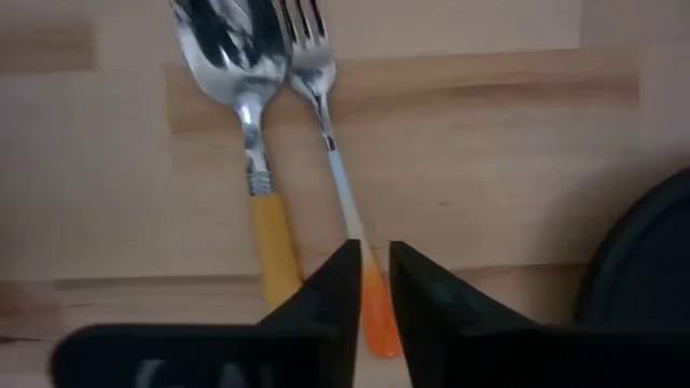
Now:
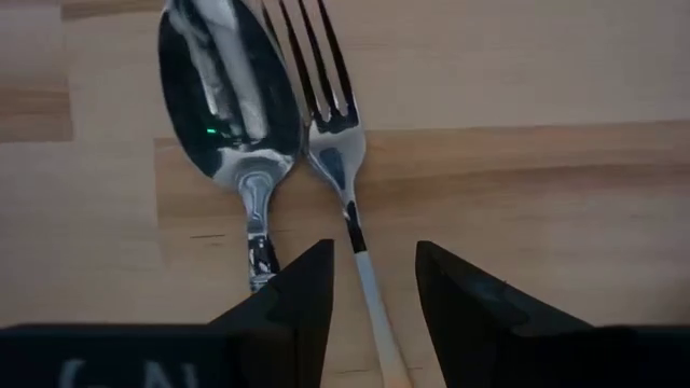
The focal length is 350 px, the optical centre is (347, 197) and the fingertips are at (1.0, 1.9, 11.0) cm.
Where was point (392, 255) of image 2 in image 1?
[360, 157]
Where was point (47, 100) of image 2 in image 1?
[75, 36]
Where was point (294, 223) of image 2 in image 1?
[281, 133]
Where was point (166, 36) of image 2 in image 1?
out of view
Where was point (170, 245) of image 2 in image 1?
[181, 154]
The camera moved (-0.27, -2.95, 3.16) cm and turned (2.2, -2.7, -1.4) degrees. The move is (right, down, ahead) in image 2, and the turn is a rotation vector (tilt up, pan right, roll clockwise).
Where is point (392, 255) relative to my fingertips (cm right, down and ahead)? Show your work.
In image 1: (360, 157)
Lens distortion: small
With the camera's turn undone = (360, 157) rotated by (-2.2, 2.7, 1.4) degrees = (377, 171)
Shift in y = 171 - 255 = -84 px
Pixels from centre = 171 - 197 = -26 px
Depth = (focal length × move down - pixels from centre × move ahead) / shift = (350 × (-2.95) - (-26) × 3.16) / (-84) = (-1032.5 - (-82.16)) / (-84) = -950.34 / (-84) = 11.3 cm
Right of the camera = (x - centre x) × depth / focal length = (392 - 347) × 11.3 / 350 = 1.5 cm
Down from the camera = (y - centre y) × depth / focal length = (255 - 197) × 11.3 / 350 = 1.9 cm
From the fingertips = (right, down, depth) - fingertips = (1.5, 1.9, 11.3) - (1.0, 1.9, 11.0) = (0.5, 0.0, 0.3) cm
Would closing now pinch that exact spot? yes
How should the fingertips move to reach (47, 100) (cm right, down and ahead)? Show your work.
In image 1: (75, 36)
Lens distortion: small
With the camera's turn undone = (75, 36) rotated by (-2.2, 2.7, 1.4) degrees = (108, 51)
Shift in x = 108 - 47 = 61 px
Pixels from centre = 108 - 347 = -239 px
Depth = (focal length × move right - pixels from centre × move ahead) / shift = (350 × (-0.27) - (-239) × 3.16) / 61 = (-94.5 - (-755.24)) / 61 = 660.74 / 61 = 10.8 cm
Right of the camera = (x - centre x) × depth / focal length = (47 - 347) × 10.8 / 350 = -9.3 cm
Down from the camera = (y - centre y) × depth / focal length = (100 - 197) × 10.8 / 350 = -3.0 cm
From the fingertips = (right, down, depth) - fingertips = (-9.3, -3.0, 10.8) - (1.0, 1.9, 11.0) = (-10.3, -4.9, -0.2) cm
Would closing now pinch that exact spot? no
